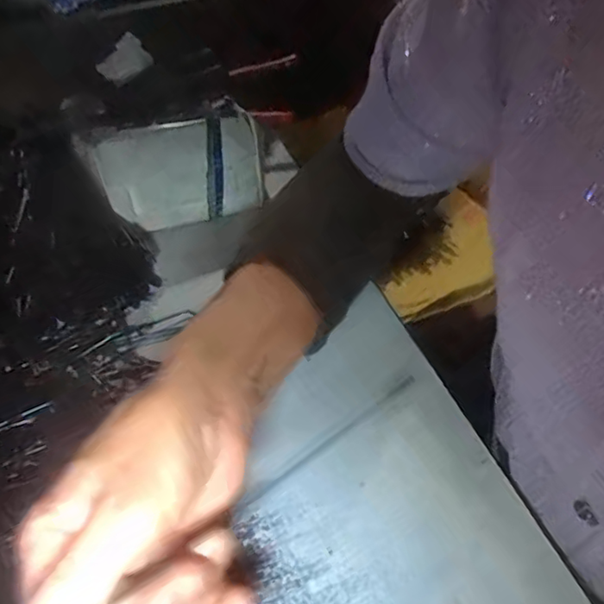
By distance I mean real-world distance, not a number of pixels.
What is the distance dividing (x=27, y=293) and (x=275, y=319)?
185 mm

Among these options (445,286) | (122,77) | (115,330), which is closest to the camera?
(115,330)

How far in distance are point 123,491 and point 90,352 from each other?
18.1cm

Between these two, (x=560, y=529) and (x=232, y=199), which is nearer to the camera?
(x=560, y=529)

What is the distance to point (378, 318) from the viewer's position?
0.360 metres

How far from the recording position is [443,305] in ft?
2.166

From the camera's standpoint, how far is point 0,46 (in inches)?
16.63

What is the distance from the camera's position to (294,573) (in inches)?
10.49

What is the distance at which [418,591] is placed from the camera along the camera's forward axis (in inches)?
10.15

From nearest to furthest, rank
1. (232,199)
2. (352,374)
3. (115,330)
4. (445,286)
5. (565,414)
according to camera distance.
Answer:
(565,414)
(352,374)
(115,330)
(232,199)
(445,286)

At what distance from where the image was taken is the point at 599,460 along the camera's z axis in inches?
8.84

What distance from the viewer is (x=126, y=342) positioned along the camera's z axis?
37.0 centimetres

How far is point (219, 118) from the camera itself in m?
0.426

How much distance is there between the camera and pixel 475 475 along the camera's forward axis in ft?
0.971

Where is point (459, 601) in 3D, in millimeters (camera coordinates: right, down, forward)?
(67, 128, 255)

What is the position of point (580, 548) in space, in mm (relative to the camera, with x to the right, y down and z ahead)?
(121, 108, 262)

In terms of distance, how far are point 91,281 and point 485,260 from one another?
512 mm

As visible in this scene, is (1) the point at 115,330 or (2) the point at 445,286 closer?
(1) the point at 115,330

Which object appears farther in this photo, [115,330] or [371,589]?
[115,330]

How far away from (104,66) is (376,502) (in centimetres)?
42.6

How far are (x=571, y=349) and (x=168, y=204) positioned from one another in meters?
0.314

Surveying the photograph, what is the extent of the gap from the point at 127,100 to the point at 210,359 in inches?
15.54

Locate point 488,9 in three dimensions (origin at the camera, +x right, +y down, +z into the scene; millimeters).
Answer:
(70, -111, 221)
